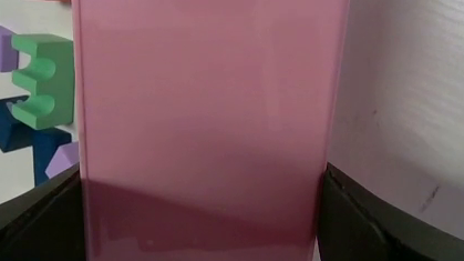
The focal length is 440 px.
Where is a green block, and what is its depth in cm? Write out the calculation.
Position in the image: (47, 77)
Opposite edges: (43, 34), (43, 129)
Apparent span = 129 - 34 = 95 px
Physical span ≈ 6.4 cm
Depth = focal length * physical span / apparent span = 440 * 6.4 / 95 = 29.6 cm
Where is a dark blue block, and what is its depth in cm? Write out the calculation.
Position in the image: (10, 132)
Opposite edges: (4, 99), (13, 150)
Apparent span = sqrt((13 - 4)^2 + (150 - 99)^2) = 52 px
Physical span ≈ 3.9 cm
Depth = focal length * physical span / apparent span = 440 * 3.9 / 52 = 33.0 cm
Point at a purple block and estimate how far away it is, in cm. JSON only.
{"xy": [0, 57], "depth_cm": 33.2}
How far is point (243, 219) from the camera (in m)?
0.13
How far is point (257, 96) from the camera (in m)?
0.12
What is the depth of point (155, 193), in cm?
12.5
